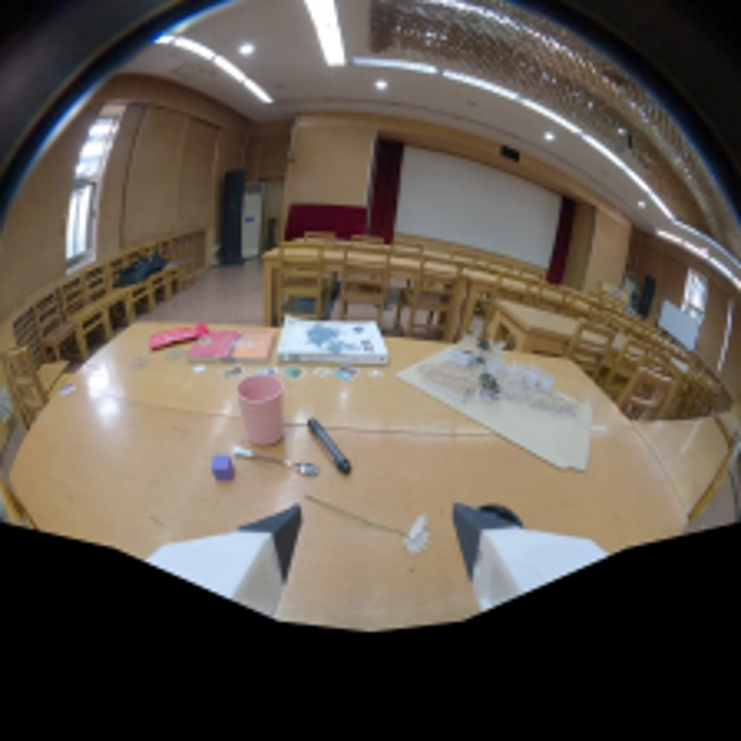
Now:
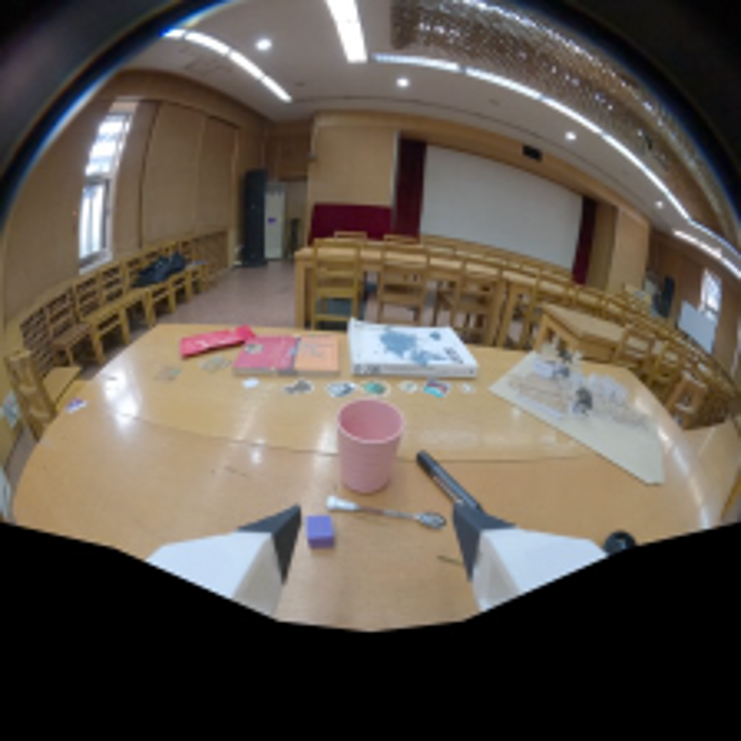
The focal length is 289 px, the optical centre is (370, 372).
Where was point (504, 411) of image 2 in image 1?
[405, 393]
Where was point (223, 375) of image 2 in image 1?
[180, 363]
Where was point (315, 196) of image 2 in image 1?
[292, 197]
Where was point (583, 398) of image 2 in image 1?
[487, 383]
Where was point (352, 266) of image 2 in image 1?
[316, 266]
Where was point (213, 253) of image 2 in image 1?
[190, 253]
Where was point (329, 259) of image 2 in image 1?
[294, 259]
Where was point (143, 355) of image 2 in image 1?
[121, 349]
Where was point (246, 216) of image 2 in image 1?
[224, 216]
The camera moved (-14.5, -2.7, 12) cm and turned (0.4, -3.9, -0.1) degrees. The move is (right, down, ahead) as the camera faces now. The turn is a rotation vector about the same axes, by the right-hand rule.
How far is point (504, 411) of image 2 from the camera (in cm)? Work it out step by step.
Same point in image 1: (405, 393)
Lens distortion: too large to triangulate
Estimated depth ≈ 53.5 cm
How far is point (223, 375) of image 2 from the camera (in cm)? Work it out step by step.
Same point in image 1: (180, 363)
Lens distortion: too large to triangulate
Estimated depth ≈ 55.8 cm
